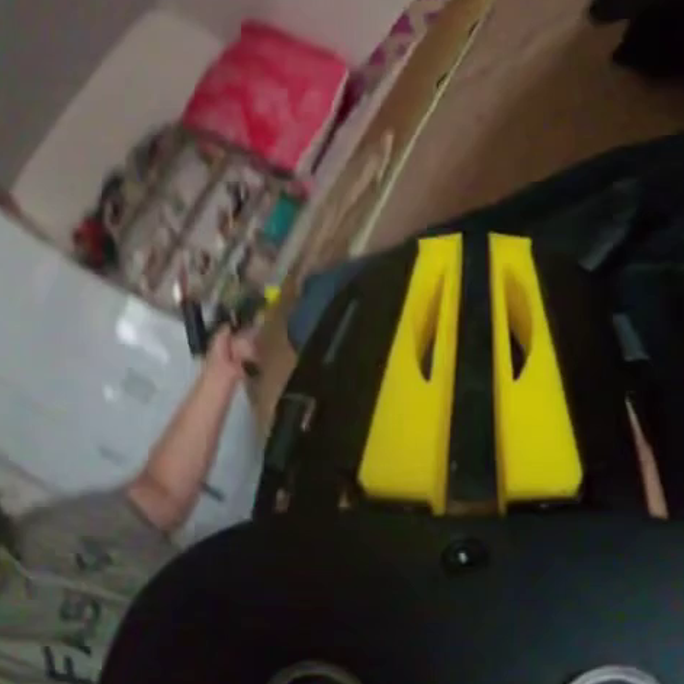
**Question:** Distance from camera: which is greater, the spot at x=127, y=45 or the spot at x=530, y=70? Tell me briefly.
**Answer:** the spot at x=127, y=45

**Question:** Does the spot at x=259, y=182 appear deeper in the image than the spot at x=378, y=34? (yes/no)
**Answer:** yes

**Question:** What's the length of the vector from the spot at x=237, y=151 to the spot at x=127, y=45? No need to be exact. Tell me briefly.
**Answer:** Somewhere around 1.3 m.

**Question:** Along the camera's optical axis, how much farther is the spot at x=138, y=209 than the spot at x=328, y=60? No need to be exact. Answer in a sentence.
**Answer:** The spot at x=138, y=209 sits 0.4 m further back.

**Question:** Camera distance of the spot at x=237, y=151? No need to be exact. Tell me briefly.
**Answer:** Estimated at 2.6 m.

